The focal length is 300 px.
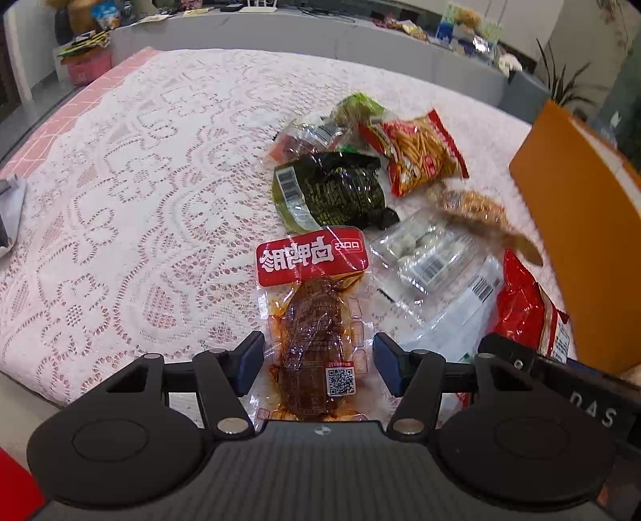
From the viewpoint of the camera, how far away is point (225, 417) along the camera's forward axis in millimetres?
63

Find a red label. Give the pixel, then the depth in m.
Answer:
(312,256), 0.167 m

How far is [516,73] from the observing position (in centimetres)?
113.4

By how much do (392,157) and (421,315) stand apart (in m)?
0.143

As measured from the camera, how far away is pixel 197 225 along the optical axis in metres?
0.206

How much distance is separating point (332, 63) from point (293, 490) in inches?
22.31

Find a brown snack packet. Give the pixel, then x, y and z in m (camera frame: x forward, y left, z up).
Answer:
(476, 209), at (0.217, -0.126, 0.047)

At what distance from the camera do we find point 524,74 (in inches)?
43.33

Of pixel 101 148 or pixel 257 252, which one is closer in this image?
pixel 257 252

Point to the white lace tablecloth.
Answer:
(140, 192)

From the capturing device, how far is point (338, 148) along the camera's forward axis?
22.4 cm

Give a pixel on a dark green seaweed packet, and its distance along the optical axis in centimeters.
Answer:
(332, 190), 21.5 centimeters

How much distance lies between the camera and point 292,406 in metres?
0.132

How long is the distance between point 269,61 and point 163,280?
42.7cm

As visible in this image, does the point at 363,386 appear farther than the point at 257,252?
No

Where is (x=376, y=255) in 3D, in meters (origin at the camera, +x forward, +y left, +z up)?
(0.202, -0.037, 0.008)

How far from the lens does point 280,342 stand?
146 mm

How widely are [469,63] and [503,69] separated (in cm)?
24.1

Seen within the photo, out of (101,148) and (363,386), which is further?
(101,148)

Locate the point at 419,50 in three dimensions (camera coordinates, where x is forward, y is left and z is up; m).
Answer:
(1.250, -0.528, 1.176)

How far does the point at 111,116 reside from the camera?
0.284m

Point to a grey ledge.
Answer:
(280, 36)
